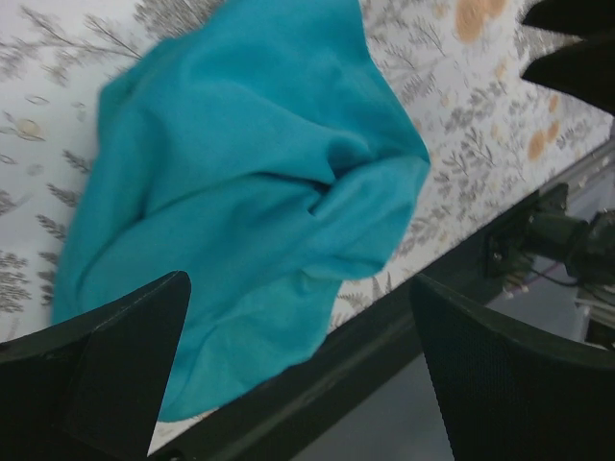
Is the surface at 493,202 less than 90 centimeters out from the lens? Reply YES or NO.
YES
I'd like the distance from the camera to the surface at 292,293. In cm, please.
29.6 centimeters
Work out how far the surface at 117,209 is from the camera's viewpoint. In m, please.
0.183 meters
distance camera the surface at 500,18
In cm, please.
36.5 centimeters
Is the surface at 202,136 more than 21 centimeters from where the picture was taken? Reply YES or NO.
NO
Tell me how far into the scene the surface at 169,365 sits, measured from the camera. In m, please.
0.129 meters
